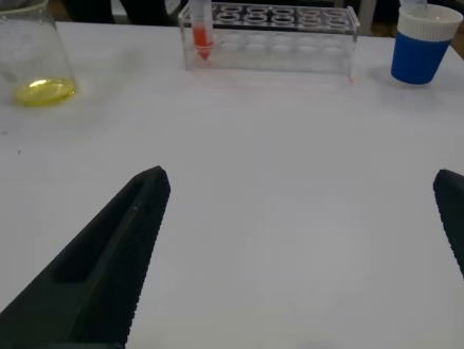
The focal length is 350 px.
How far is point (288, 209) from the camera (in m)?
0.306
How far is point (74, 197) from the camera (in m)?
0.308
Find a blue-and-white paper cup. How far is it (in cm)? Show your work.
Location: (425, 33)
Edges: (396, 40), (446, 47)
Size in the image = √((446 − 396)² + (47 − 40)²) = 50 px
Real size ≈ 6.3 cm
Depth = focal length × real size ÷ size in the image = 350 × 6.3 ÷ 50 = 44.1 cm
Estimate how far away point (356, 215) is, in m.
0.304
